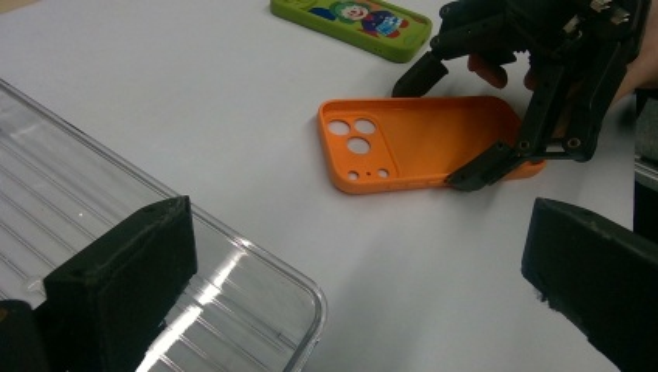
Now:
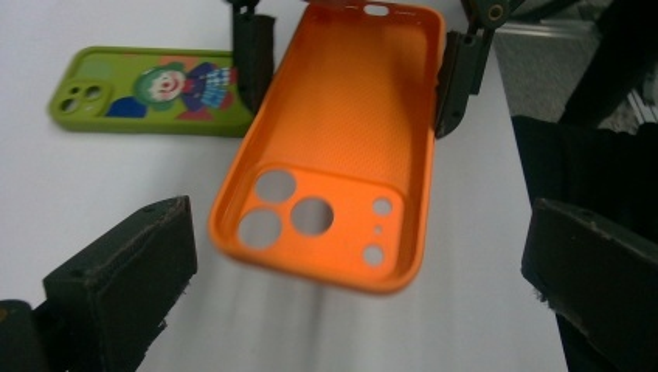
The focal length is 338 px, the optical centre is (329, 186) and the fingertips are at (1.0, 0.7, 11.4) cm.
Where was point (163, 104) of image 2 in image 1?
[348, 20]
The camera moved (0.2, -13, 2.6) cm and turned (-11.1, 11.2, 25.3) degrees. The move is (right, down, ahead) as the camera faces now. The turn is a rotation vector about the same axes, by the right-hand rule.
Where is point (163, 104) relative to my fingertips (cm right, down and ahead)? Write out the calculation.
In image 1: (348, 20)
Lens distortion: small
Without the rotation = (348, 20) rotated by (11.1, -11.2, -25.3) degrees = (181, -51)
Disparity in y = -51 - 104 = -155 px
Pixels from centre = -51 - 186 = -237 px
Depth = (focal length · move down - pixels from centre · move ahead) / disparity = (338 · (-13) - (-237) · 2.6) / (-155) = (-4394 - (-616.2)) / (-155) = -3777.8 / (-155) = 24.4 cm
Right of the camera = (x - centre x) · depth / focal length = (163 - 329) · 24.4 / 338 = -12.0 cm
Down from the camera = (y - centre y) · depth / focal length = (104 - 186) · 24.4 / 338 = -5.9 cm
Offset = (right, down, depth) - fingertips = (-12.0, -5.9, 24.4) - (1.0, 0.7, 11.4) = (-13.0, -6.6, 13.0) cm
Between the fingers? no
